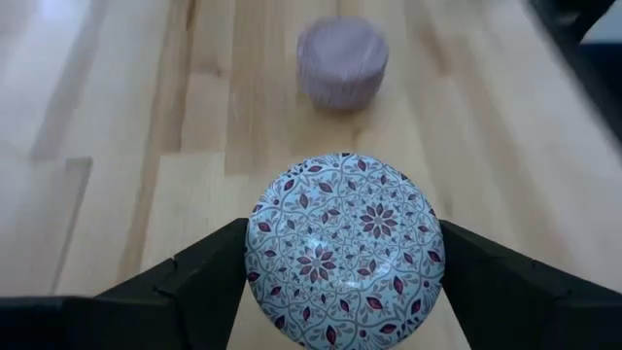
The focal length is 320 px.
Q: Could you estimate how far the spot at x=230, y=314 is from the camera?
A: approximately 0.088 m
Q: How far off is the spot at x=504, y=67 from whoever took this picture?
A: approximately 0.254 m
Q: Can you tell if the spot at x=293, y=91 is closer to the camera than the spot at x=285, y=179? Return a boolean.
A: false
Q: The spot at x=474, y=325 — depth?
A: approximately 0.082 m
